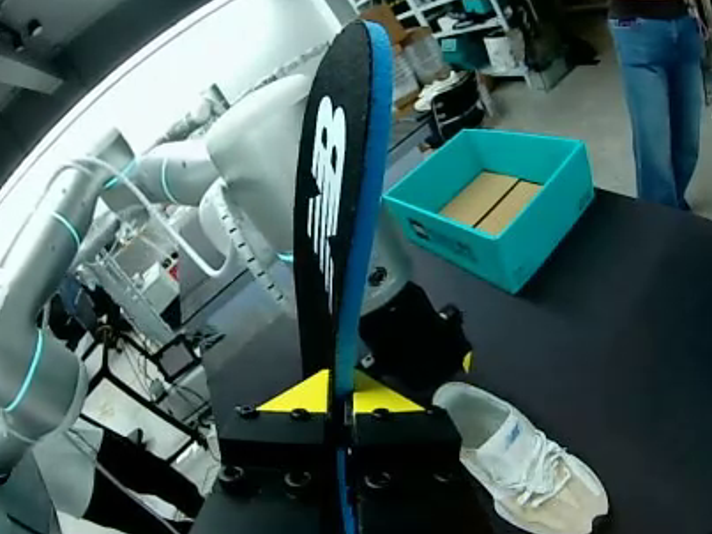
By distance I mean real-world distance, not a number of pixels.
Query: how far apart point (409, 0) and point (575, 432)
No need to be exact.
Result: The distance is about 4.32 m.
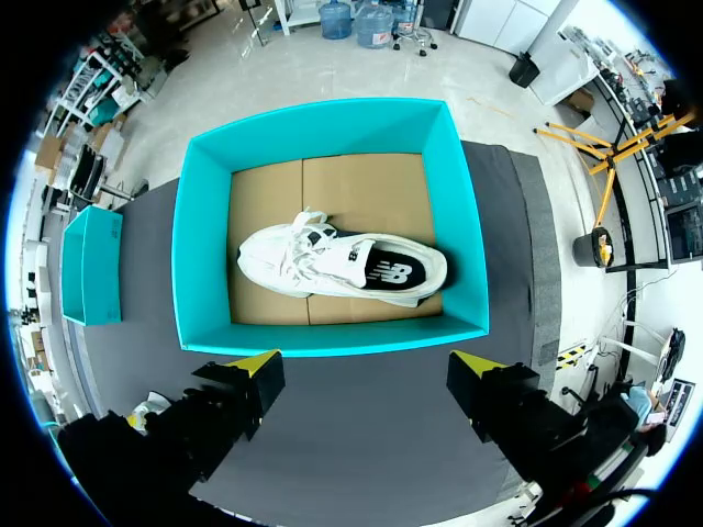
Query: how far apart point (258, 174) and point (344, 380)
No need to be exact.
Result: The distance is about 0.39 m.
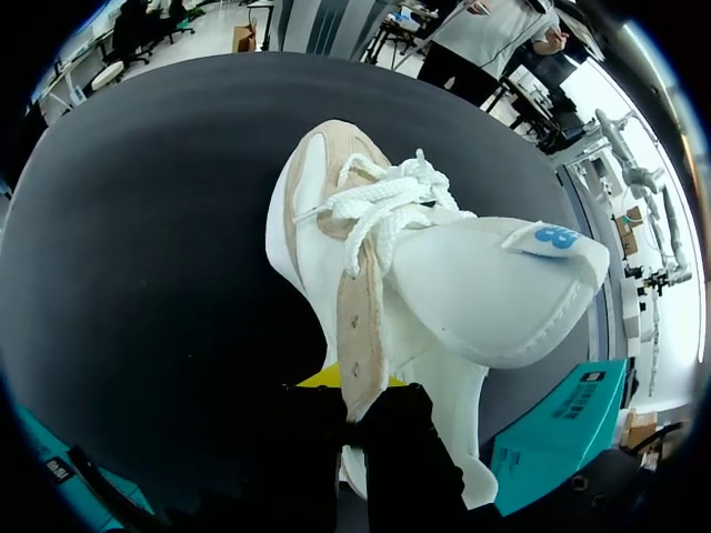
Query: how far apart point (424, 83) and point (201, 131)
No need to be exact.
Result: The distance is about 0.45 m.
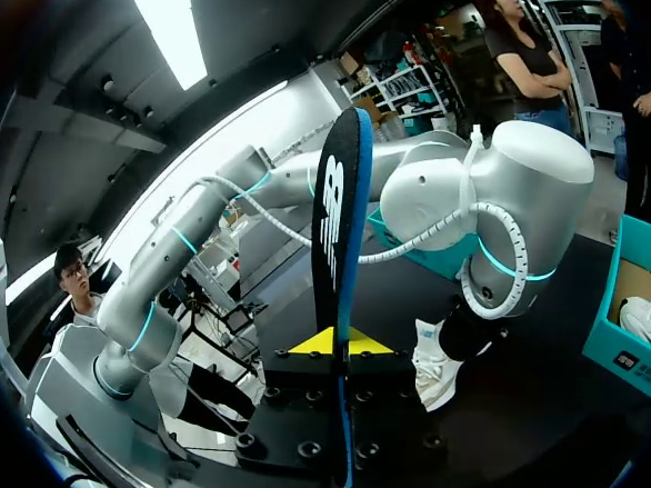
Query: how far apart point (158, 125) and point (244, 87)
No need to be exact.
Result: The distance is about 1.93 m.
